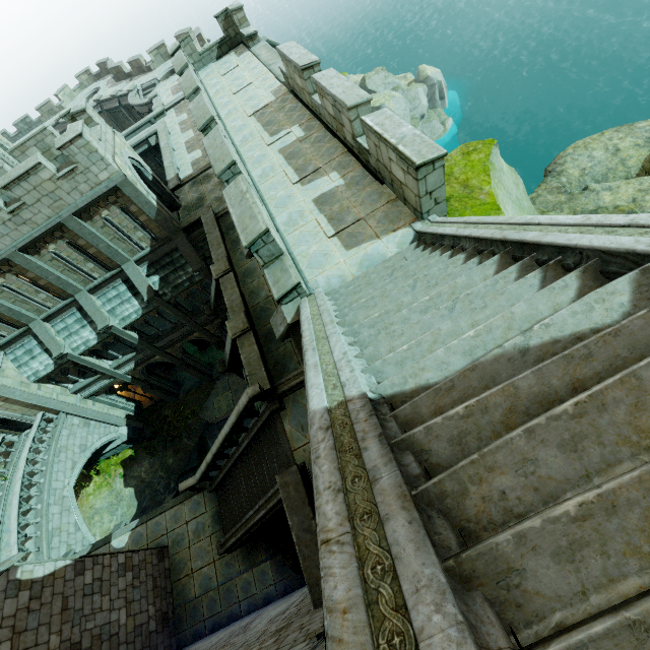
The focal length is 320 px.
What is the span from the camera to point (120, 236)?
16.8 m

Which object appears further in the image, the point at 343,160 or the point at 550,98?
the point at 550,98

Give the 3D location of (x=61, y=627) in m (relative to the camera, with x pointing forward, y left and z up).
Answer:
(9.78, 7.93, -9.09)

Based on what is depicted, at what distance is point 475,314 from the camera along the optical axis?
124 inches

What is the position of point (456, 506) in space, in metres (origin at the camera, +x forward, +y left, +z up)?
(1.71, -0.69, -0.95)

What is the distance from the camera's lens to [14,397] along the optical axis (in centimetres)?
1833

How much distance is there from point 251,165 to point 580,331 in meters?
10.3

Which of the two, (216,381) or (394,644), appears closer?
(394,644)

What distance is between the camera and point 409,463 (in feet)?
6.74

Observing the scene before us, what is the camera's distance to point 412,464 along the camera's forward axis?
6.69 ft

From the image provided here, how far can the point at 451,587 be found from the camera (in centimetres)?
134

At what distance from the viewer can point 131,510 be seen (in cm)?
2308

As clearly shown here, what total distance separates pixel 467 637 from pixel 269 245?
6354 mm

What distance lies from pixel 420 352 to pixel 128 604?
607 inches

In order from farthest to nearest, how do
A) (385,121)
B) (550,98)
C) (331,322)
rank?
(550,98) > (385,121) > (331,322)

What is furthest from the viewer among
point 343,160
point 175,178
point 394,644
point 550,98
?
point 550,98

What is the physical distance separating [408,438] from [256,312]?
12.1 m

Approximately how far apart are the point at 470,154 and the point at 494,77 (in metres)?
55.8

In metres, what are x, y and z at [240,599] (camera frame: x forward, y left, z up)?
(12.51, 3.26, -10.57)

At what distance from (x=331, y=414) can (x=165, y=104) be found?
122ft

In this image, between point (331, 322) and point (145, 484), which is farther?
point (145, 484)

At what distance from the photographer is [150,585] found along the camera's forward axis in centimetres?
1292

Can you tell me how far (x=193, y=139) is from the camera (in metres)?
24.6
